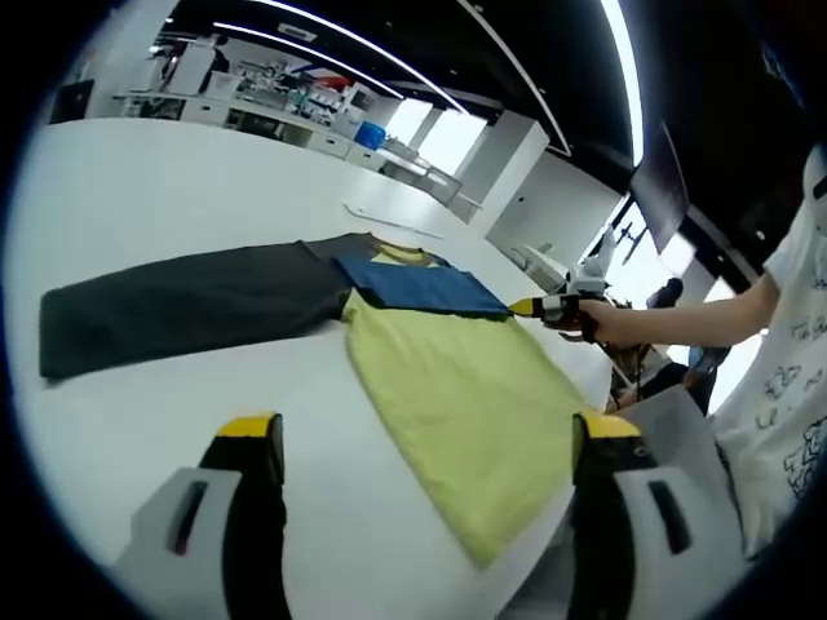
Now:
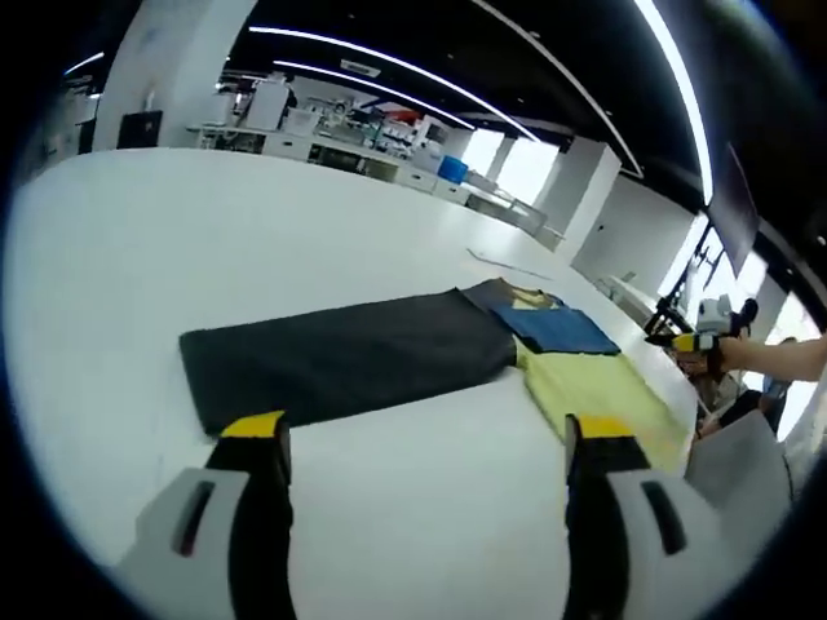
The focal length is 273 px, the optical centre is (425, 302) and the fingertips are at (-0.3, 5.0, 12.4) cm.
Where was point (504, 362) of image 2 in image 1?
[326, 314]
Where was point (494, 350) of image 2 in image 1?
[315, 301]
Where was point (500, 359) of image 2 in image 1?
[320, 311]
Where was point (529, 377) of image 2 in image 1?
[351, 332]
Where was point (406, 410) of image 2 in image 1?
[195, 360]
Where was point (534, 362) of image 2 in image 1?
[366, 316]
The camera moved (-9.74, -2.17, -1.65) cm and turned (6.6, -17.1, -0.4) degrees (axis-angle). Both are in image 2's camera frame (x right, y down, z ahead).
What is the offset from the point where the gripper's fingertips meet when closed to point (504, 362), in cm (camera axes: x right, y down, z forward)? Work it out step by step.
Match in image 1: (326, 314)
Lens distortion: too large to triangulate
Depth by eye ≈ 27.0 cm
Right of the camera ≈ 8.2 cm
Down from the camera ≈ 6.2 cm
From the fingertips = (right, down, depth) - fingertips = (8.2, 6.2, 27.0) - (-0.3, 5.0, 12.4) = (8.5, 1.2, 14.6) cm
Between the fingers? no
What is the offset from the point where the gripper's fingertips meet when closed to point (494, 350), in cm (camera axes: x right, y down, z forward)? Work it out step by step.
Match in image 1: (315, 301)
Lens distortion: too large to triangulate
Depth by eye ≈ 28.3 cm
Right of the camera ≈ 7.4 cm
Down from the camera ≈ 5.1 cm
From the fingertips = (right, down, depth) - fingertips = (7.4, 5.1, 28.3) - (-0.3, 5.0, 12.4) = (7.7, 0.1, 15.9) cm
Between the fingers? no
